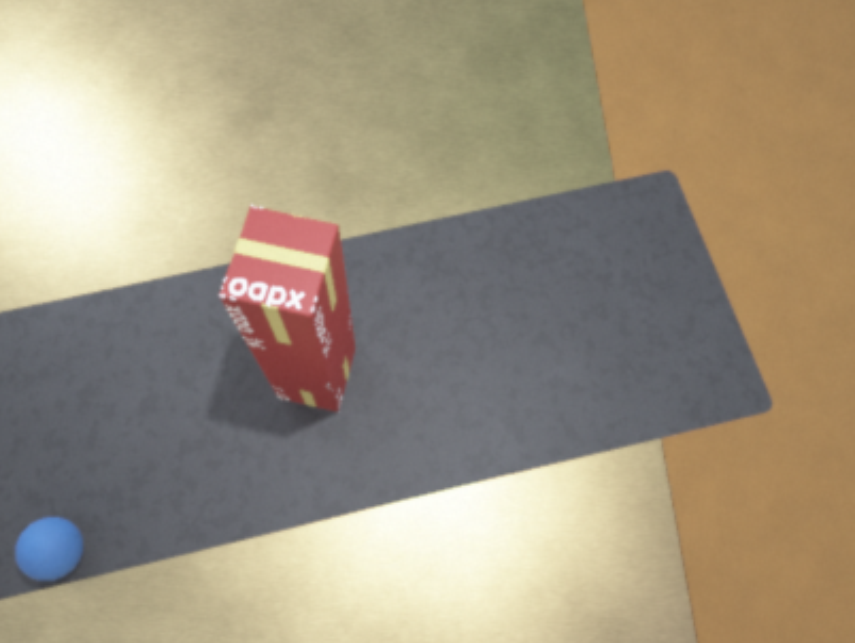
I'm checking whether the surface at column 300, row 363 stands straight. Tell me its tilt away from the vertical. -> around 0°
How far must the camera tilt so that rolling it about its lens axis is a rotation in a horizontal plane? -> around 21°
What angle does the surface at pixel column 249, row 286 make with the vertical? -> around 90°
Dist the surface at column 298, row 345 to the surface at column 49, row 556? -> around 9.3 inches
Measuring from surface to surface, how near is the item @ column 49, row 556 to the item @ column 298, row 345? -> around 6.6 inches
